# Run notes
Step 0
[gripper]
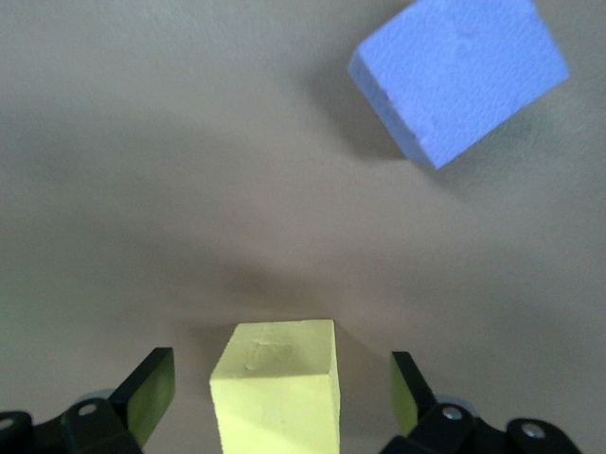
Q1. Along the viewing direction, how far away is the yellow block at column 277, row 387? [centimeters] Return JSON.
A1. {"estimate_cm": 16.8}

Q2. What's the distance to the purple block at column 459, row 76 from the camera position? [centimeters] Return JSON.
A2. {"estimate_cm": 13.7}

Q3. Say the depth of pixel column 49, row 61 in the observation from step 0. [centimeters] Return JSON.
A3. {"estimate_cm": 20.6}

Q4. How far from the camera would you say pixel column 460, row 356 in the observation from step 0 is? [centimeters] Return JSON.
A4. {"estimate_cm": 23.4}

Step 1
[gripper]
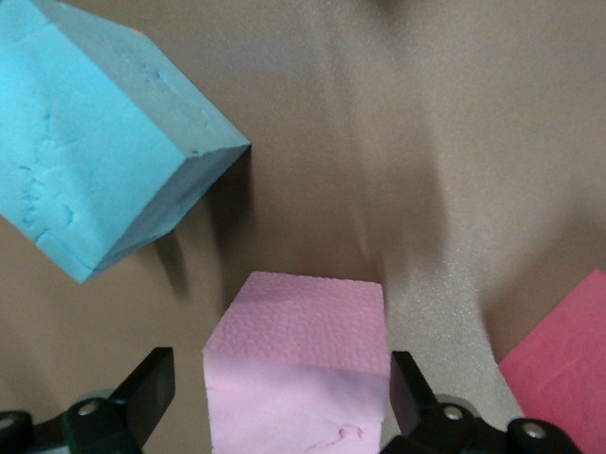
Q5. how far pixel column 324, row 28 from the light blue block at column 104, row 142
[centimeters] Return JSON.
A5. {"estimate_cm": 8.8}

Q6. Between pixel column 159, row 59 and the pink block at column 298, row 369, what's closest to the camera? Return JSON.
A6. {"estimate": "pink block at column 298, row 369"}

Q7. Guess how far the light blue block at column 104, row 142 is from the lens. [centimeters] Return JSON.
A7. {"estimate_cm": 10.1}

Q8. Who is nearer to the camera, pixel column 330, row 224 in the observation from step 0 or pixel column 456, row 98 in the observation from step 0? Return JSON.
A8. {"estimate": "pixel column 456, row 98 in the observation from step 0"}

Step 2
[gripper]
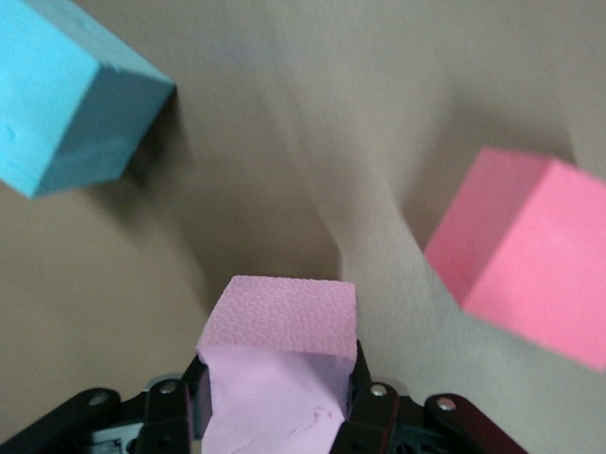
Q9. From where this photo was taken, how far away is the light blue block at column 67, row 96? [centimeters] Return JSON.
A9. {"estimate_cm": 12.4}

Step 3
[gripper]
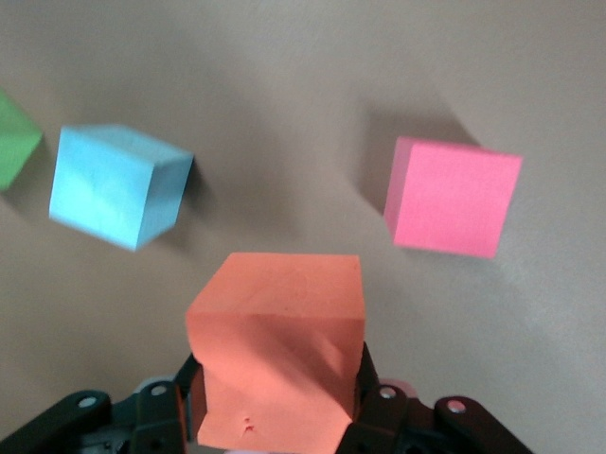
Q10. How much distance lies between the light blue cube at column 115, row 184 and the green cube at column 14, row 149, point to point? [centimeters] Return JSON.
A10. {"estimate_cm": 11.1}

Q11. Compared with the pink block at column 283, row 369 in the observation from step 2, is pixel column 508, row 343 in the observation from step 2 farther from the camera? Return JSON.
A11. {"estimate": true}

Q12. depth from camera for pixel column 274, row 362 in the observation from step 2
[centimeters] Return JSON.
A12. {"estimate_cm": 12.9}

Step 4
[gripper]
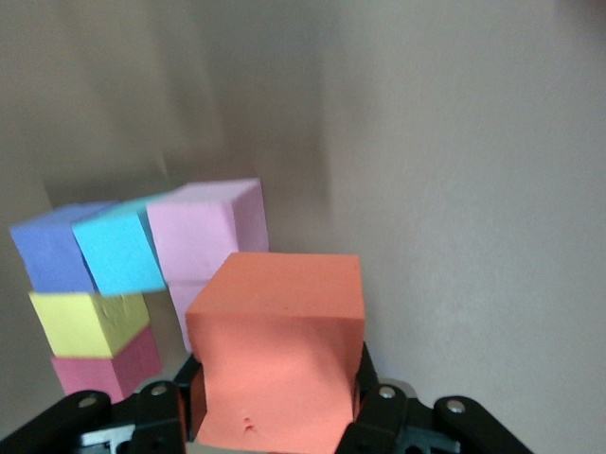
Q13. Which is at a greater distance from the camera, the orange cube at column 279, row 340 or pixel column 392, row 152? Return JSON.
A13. {"estimate": "pixel column 392, row 152"}

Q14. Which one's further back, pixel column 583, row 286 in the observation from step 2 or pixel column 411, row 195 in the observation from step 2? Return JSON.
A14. {"estimate": "pixel column 411, row 195 in the observation from step 2"}

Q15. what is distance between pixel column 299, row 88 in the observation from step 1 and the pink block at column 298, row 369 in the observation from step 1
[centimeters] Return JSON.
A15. {"estimate_cm": 10.4}

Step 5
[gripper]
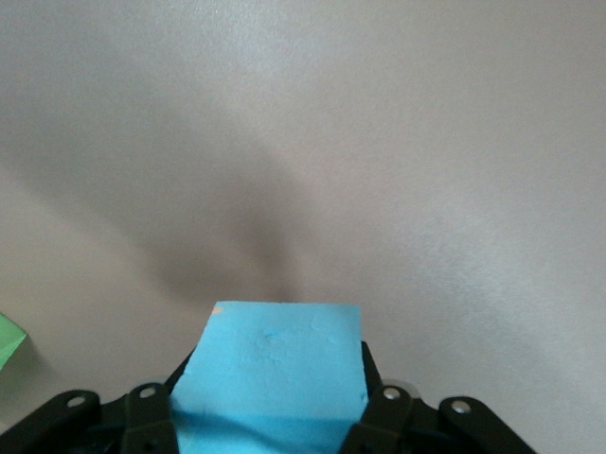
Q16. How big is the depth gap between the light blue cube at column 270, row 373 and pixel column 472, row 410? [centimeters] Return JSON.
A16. {"estimate_cm": 2.2}

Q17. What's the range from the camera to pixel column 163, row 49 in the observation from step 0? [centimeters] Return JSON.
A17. {"estimate_cm": 20.0}

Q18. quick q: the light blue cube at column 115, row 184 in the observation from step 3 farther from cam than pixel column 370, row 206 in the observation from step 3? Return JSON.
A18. {"estimate": false}

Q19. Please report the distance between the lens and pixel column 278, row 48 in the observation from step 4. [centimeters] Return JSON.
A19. {"estimate_cm": 25.3}

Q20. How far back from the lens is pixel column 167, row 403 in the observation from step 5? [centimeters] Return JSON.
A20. {"estimate_cm": 10.7}

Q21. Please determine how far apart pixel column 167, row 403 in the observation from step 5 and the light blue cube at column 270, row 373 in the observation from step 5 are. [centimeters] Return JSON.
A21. {"estimate_cm": 3.4}

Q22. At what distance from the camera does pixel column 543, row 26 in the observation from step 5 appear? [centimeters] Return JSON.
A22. {"estimate_cm": 18.9}

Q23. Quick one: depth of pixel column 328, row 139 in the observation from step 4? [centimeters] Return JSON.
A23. {"estimate_cm": 26.7}

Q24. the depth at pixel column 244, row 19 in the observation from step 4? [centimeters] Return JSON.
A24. {"estimate_cm": 25.1}

